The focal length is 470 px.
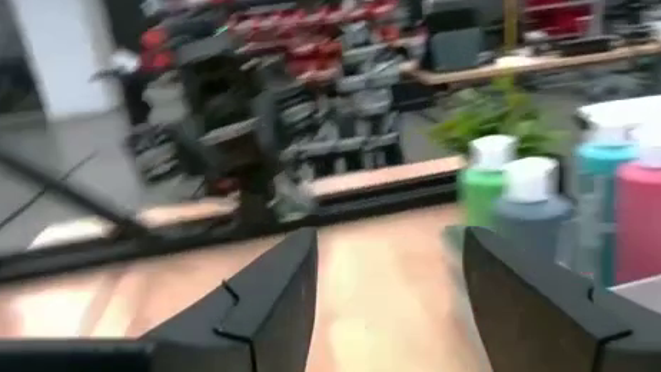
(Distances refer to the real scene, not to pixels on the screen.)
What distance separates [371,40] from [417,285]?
180.6 cm

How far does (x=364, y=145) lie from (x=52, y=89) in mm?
3765

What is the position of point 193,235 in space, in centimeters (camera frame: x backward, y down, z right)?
(-62.2, 6.5, -18.1)

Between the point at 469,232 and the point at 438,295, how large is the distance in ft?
1.250

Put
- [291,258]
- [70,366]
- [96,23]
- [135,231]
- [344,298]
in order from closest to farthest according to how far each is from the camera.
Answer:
[70,366]
[291,258]
[344,298]
[135,231]
[96,23]

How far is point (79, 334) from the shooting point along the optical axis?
0.487 m

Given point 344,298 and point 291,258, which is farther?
point 344,298

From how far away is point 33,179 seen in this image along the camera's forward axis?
56.9 centimetres

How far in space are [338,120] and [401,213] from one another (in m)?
1.718

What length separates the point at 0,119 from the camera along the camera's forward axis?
451.6cm

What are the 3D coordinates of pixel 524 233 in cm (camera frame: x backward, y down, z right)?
(-29.6, 3.1, 12.5)

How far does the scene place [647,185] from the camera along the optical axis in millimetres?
320

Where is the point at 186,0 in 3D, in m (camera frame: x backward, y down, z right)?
(-2.146, -0.870, -0.674)

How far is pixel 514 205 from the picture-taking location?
30.5cm

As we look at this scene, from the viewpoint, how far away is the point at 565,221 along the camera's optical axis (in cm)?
29.4

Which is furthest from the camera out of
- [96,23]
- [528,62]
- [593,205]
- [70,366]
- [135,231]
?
[96,23]

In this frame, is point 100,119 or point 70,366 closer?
point 70,366

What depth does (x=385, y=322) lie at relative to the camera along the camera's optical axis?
17.15 inches

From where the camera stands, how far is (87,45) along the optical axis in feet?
14.732

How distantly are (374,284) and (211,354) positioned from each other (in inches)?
18.24

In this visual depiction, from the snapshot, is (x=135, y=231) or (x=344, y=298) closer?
(x=344, y=298)

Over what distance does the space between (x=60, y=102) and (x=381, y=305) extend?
5056mm

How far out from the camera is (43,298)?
56.7cm
